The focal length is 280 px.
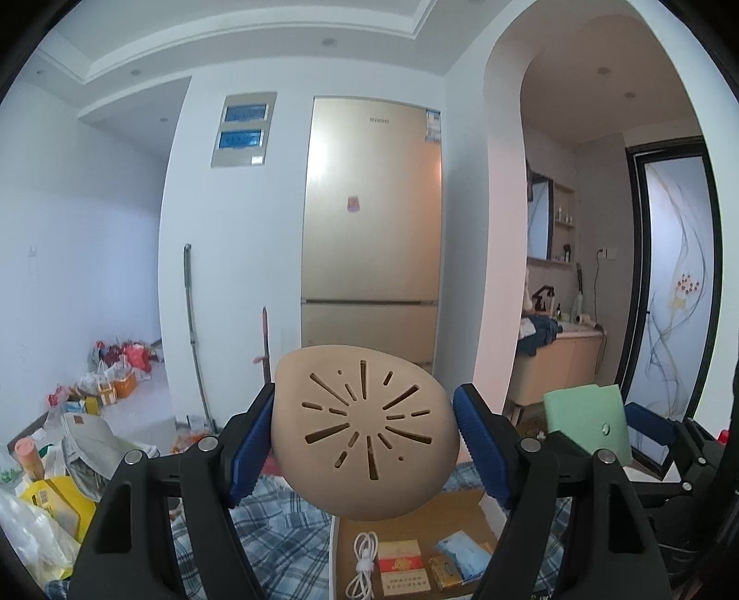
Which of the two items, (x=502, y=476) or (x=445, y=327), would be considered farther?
(x=445, y=327)

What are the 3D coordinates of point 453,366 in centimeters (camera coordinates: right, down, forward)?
(45.5, 29.5, 146.9)

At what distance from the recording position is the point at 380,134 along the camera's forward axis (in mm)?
930

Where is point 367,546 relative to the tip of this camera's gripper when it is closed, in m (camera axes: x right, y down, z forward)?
(-0.002, 0.270, 0.144)

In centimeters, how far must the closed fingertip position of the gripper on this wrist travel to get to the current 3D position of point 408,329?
95.9

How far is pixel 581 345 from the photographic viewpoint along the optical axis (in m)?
1.337

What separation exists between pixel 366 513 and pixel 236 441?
47 mm

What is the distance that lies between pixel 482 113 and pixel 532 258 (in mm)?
986

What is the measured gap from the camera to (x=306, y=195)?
3.065 ft

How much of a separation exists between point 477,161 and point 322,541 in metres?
1.502

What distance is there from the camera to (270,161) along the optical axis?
1.333 m

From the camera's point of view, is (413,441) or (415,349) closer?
(413,441)

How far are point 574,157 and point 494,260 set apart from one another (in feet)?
5.172

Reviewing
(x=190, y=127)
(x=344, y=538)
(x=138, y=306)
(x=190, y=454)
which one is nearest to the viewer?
(x=190, y=454)

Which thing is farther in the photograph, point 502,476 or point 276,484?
point 276,484

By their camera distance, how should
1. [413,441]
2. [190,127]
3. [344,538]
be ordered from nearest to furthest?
[413,441] < [344,538] < [190,127]

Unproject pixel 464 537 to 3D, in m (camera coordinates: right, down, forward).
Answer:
(0.122, 0.288, 0.261)

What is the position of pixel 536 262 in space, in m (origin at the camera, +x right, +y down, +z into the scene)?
(1.137, -0.331, 1.670)

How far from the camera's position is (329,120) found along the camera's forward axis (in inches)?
35.02

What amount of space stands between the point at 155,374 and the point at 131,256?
1308 mm

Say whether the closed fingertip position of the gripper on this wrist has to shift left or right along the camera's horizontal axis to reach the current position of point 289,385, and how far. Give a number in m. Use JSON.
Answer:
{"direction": "left", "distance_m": 0.029}

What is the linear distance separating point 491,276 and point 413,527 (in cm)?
109.4

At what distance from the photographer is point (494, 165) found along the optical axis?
3.600 feet

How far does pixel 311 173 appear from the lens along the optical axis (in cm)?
92.1

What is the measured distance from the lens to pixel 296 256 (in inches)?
57.22

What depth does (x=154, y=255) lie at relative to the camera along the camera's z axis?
8.540ft

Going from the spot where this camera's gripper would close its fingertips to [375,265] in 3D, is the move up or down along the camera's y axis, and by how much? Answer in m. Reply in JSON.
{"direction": "up", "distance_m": 0.200}
